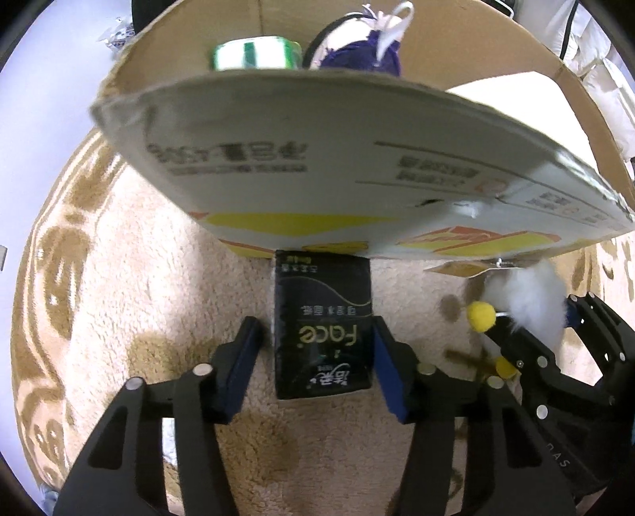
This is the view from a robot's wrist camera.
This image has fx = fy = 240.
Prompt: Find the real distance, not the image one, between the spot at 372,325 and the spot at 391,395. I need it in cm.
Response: About 3.7 cm

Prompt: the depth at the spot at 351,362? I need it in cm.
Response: About 10.0 cm

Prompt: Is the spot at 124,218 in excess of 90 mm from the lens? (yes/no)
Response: Yes

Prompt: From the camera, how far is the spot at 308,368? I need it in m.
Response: About 0.094 m

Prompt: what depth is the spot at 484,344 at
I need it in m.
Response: About 0.121 m

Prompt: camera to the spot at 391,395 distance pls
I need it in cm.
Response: About 7.6 cm

